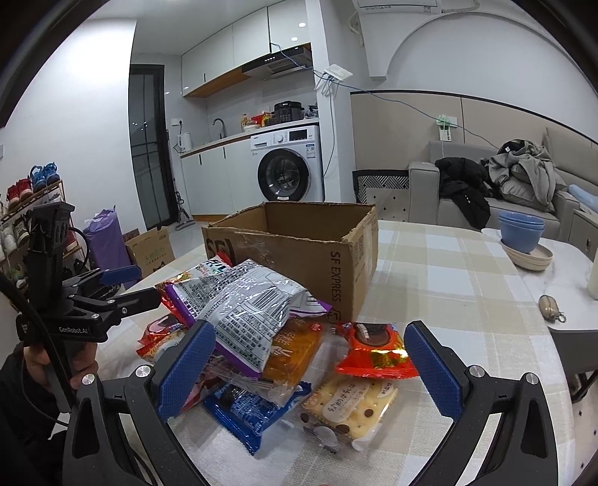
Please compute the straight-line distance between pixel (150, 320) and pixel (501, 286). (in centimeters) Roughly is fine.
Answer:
58 cm or so.
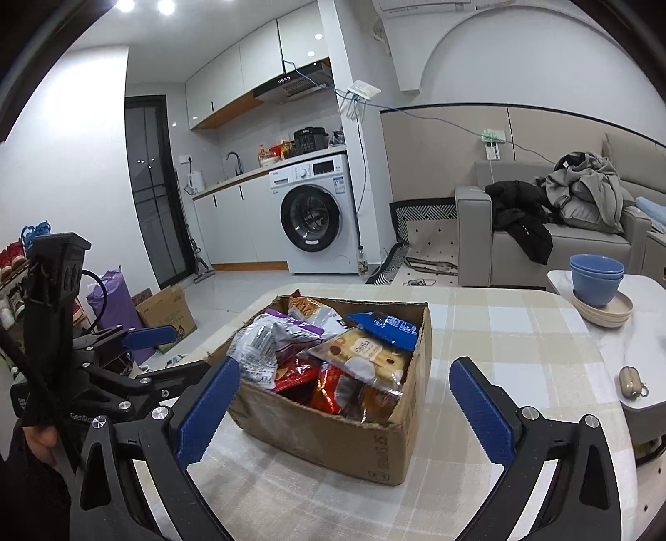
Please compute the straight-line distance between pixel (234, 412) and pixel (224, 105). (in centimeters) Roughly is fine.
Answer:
361 cm or so.
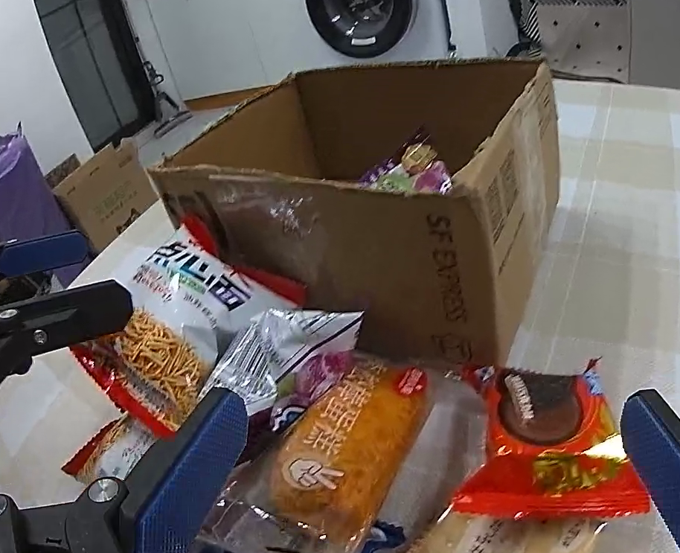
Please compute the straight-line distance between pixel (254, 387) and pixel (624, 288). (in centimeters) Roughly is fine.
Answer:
21 cm or so.
